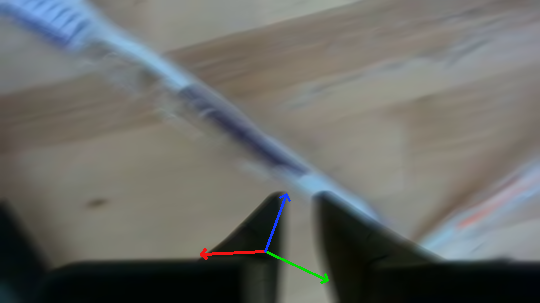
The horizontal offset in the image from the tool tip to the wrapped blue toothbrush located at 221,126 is 3 cm to the left.
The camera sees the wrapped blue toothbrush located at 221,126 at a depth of 12 cm.
